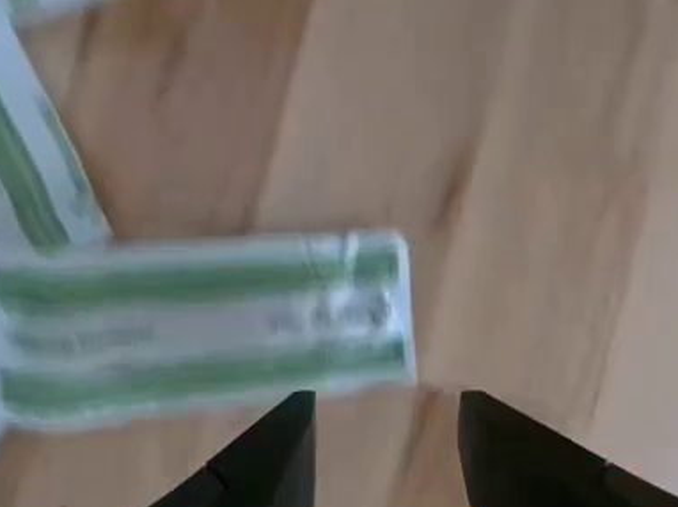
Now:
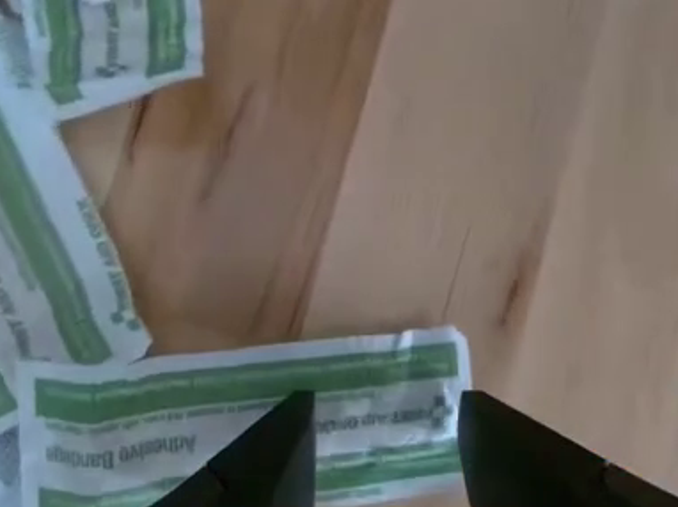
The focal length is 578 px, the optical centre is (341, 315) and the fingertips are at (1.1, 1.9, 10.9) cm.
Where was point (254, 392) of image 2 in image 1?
[210, 286]
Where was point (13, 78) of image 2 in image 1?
out of view
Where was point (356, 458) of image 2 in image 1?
[302, 349]
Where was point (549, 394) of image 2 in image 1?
[481, 285]
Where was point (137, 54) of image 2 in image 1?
out of view
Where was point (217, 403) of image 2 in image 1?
[174, 296]
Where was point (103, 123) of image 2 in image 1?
[58, 24]
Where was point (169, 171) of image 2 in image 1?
[125, 68]
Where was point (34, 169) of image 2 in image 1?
out of view
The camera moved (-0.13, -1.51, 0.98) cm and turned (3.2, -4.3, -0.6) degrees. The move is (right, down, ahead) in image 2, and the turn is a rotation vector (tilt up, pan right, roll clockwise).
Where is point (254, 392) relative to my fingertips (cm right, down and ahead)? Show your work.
Same point in image 1: (210, 286)
Lens distortion: small
With the camera's turn undone = (210, 286) rotated by (-3.2, 4.3, 0.6) degrees = (255, 317)
Disparity in y = 317 − 392 = -75 px
Pixels from centre = 317 − 315 = 2 px
Depth = (focal length × move down − pixels from centre × move ahead) ÷ disparity = (578 × (-1.51) − 2 × 0.98) ÷ (-75) = (-872.78 − 1.96) ÷ (-75) = -874.74 ÷ (-75) = 11.7 cm
Right of the camera = (x − centre x) × depth ÷ focal length = (254 − 341) × 11.7 ÷ 578 = -1.8 cm
Down from the camera = (y − centre y) × depth ÷ focal length = (392 − 315) × 11.7 ÷ 578 = 1.6 cm
From the fingertips = (right, down, depth) − fingertips = (-1.8, 1.6, 11.7) − (1.1, 1.9, 10.9) = (-2.9, -0.3, 0.8) cm
Would closing now pinch that exact spot? maybe
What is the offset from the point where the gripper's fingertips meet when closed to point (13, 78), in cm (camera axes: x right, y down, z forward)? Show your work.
Same point in image 1: out of view, so can't triangulate
Depth ≈ 11.1 cm
Right of the camera = (x − centre x) × depth ÷ focal length = (13 − 341) × 11.1 ÷ 578 = -6.3 cm
Down from the camera = (y − centre y) × depth ÷ focal length = (78 − 315) × 11.1 ÷ 578 = -4.6 cm
From the fingertips = (right, down, depth) − fingertips = (-6.3, -4.6, 11.1) − (1.1, 1.9, 10.9) = (-7.4, -6.5, 0.2) cm
Would closing now pinch that exact spot? no
